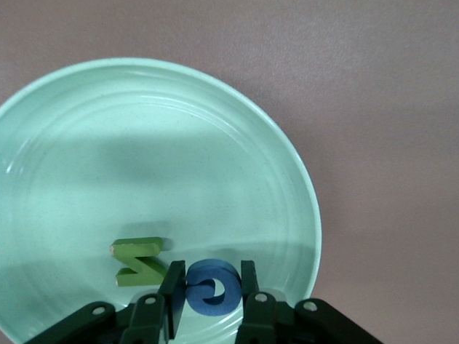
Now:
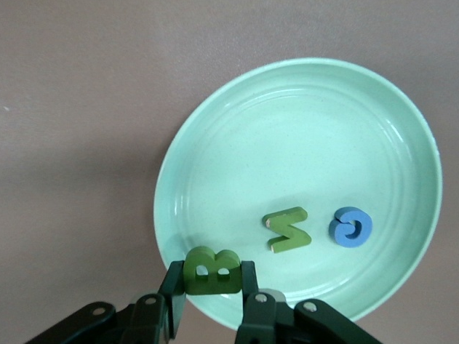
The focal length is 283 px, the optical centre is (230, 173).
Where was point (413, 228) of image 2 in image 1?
[291, 291]
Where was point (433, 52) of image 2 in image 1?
[343, 80]
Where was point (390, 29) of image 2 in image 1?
[288, 43]
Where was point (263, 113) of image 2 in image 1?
[119, 120]
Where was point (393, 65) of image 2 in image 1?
[290, 87]
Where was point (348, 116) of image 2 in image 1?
[224, 139]
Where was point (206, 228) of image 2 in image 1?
[45, 241]
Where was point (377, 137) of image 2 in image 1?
[258, 172]
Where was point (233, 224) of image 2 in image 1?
[77, 243]
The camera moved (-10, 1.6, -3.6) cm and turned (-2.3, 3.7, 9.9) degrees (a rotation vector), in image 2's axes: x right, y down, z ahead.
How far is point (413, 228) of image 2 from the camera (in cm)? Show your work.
Match in image 1: (291, 291)
Lens distortion: small
Corrected for the turn = (291, 291) rotated by (2.3, -3.7, -9.9) degrees = (289, 266)
Shift in x = 289 - 413 = -124 px
Pixels from centre = 289 - 230 = 59 px
Depth = (focal length * move right - pixels from centre * move ahead) / shift = (283 * (-10) - 59 * (-3.6)) / (-124) = (-2830 - (-212.4)) / (-124) = -2617.6 / (-124) = 21.1 cm
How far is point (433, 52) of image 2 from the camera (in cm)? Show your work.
Match in image 1: (343, 80)
Lens distortion: small
Corrected for the turn = (343, 80) rotated by (2.3, -3.7, -9.9) degrees = (306, 53)
Shift in x = 306 - 433 = -127 px
Pixels from centre = 306 - 230 = 76 px
Depth = (focal length * move right - pixels from centre * move ahead) / shift = (283 * (-10) - 76 * (-3.6)) / (-127) = (-2830 - (-273.6)) / (-127) = -2556.4 / (-127) = 20.1 cm
